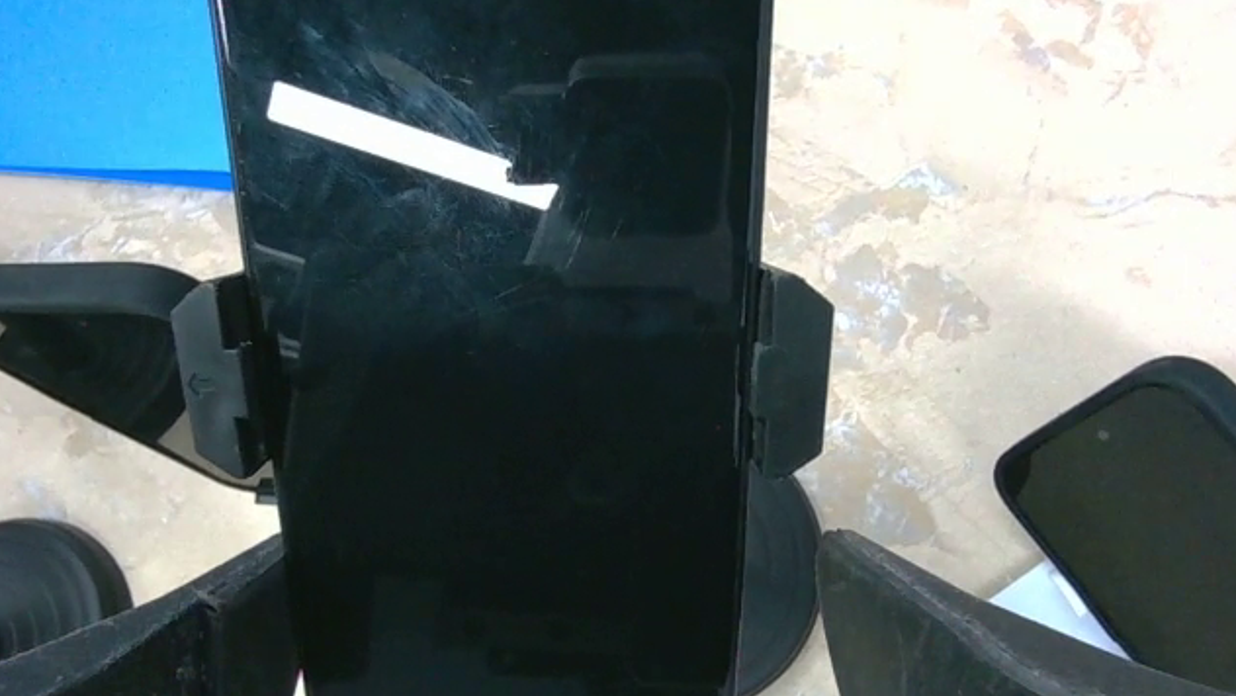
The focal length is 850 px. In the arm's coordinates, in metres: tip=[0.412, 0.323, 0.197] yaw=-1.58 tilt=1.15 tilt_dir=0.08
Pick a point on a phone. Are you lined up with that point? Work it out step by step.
Phone: at (513, 368)
Spot straight below the gripper: (566, 546)
Gap right in the picture ≈ 0.001 m
Gap up in the picture ≈ 0.019 m
Picture right, in the arm's axes = (cos(yaw), sin(yaw)) = (cos(-1.58), sin(-1.58)) = (-0.009, -1.000)
Picture up, in the arm's axes = (-sin(yaw), cos(yaw)) = (1.000, -0.009)
Move = gap right * picture right + gap up * picture up = 0.001 * (-0.009, -1.000) + 0.019 * (1.000, -0.009) = (0.019, -0.001) m
Goal = tip + move = (0.412, 0.323) + (0.019, -0.001) = (0.431, 0.322) m
Distance to move = sqrt(0.019^2 + (-0.001)^2) = 0.019 m
Lined up (within 0.02 m)? 0.019 < 0.02, so yes
